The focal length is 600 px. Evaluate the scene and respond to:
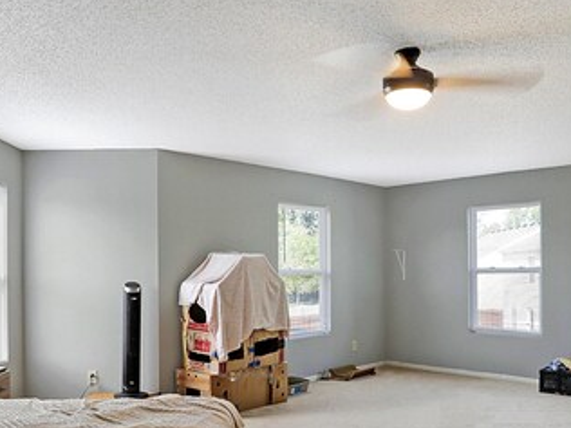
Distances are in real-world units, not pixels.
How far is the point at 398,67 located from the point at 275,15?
83 centimetres

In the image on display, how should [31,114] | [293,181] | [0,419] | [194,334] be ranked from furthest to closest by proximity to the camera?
1. [293,181]
2. [194,334]
3. [31,114]
4. [0,419]

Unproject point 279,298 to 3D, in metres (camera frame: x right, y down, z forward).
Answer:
(-0.06, 0.81, 5.58)

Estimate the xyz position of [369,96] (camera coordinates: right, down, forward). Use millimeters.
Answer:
(542, -747, 3957)

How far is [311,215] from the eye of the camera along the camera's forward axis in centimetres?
704

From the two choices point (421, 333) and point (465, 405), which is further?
point (421, 333)

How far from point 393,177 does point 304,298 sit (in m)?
1.78

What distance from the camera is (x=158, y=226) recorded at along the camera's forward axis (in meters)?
5.33

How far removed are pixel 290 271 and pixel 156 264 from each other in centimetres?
187

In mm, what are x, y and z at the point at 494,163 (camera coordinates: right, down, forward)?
(2175, -510, 6327)

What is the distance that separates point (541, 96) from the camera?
3.98 metres

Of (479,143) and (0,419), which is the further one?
(479,143)

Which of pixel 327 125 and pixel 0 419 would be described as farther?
pixel 327 125

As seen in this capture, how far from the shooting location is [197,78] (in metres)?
3.56

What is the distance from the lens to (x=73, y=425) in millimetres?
2554

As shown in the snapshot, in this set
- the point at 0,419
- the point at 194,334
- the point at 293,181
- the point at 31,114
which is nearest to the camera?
the point at 0,419

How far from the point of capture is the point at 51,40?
2.98 meters

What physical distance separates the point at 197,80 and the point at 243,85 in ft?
0.92

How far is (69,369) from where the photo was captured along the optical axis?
524 centimetres

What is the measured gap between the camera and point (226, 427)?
2.70 meters

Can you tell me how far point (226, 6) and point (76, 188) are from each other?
3295mm

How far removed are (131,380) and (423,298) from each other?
4.00 metres

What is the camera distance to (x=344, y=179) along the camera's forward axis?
7.27 meters
